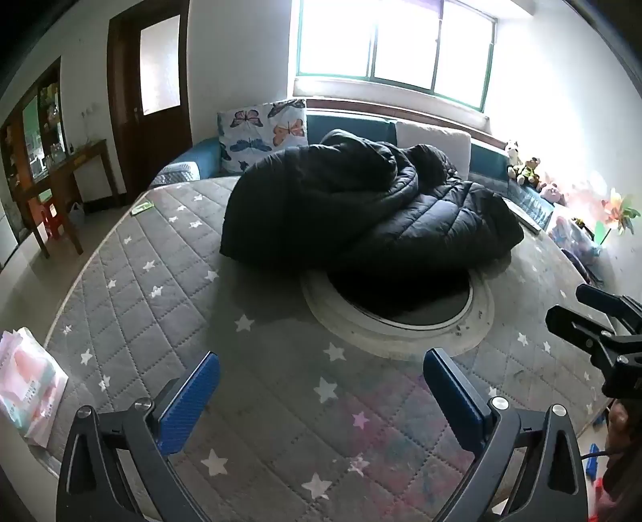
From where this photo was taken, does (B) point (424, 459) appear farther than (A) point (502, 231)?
No

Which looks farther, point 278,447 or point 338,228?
point 338,228

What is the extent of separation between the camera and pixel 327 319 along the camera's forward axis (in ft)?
0.849

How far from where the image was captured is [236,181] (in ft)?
1.674

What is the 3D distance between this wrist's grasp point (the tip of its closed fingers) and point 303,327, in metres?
0.120

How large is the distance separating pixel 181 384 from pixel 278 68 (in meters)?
1.756

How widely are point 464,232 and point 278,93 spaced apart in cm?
156.3

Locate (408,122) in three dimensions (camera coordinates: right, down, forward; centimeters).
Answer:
(56.7, -101.5, 131.3)

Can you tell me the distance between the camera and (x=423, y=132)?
1.305 m

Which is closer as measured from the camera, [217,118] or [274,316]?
[274,316]

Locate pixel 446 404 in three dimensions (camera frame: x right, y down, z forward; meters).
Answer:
(0.050, 0.051, 0.081)

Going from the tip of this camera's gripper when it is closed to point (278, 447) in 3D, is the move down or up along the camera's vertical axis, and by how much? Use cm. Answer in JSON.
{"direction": "down", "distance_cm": 10.1}

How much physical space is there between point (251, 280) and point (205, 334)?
0.290ft

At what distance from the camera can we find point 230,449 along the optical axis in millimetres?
155

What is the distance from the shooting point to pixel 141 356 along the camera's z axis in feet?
0.648

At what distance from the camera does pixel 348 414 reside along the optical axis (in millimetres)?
188

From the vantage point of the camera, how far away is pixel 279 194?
230 mm

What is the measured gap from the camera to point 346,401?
19.6 centimetres

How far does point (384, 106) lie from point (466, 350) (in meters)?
1.831

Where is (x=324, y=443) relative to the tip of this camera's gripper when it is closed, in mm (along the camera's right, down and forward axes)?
(3, 100, 37)

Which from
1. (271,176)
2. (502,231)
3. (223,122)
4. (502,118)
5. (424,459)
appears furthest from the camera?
(502,118)

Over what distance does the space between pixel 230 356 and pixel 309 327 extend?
0.086 metres

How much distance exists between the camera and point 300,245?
251 millimetres

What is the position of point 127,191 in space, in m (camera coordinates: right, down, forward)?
(-1.672, -0.744, 1.548)

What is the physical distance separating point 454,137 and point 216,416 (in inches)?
71.58

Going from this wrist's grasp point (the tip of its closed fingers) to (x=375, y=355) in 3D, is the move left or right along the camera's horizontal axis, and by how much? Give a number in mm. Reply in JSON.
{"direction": "right", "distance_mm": 53}

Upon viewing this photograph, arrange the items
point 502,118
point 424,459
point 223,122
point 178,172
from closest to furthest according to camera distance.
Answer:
point 424,459 → point 178,172 → point 223,122 → point 502,118
